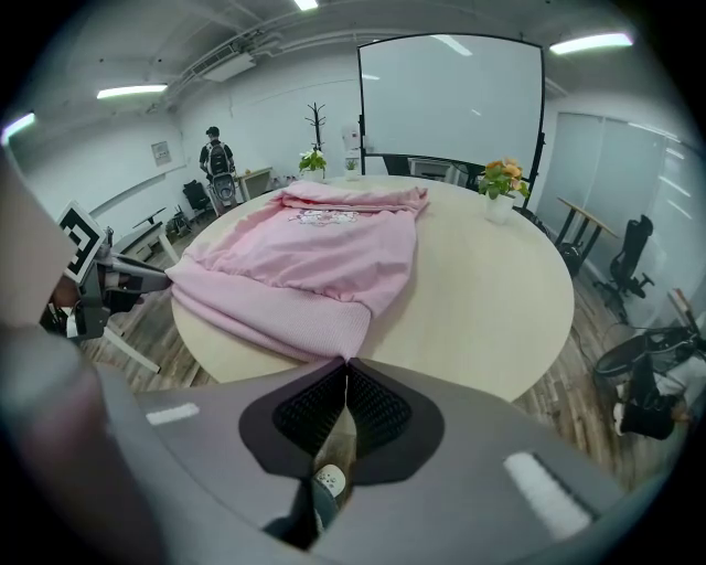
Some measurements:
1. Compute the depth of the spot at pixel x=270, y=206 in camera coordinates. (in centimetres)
approximately 37.2cm
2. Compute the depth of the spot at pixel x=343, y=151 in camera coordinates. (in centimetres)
approximately 252.8cm
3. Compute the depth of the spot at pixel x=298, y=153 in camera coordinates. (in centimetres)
approximately 264.7cm
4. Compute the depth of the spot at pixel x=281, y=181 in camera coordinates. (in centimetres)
approximately 297.0cm
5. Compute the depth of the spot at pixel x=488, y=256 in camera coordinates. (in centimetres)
approximately 21.5cm
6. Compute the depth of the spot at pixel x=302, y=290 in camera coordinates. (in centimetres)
approximately 15.8cm
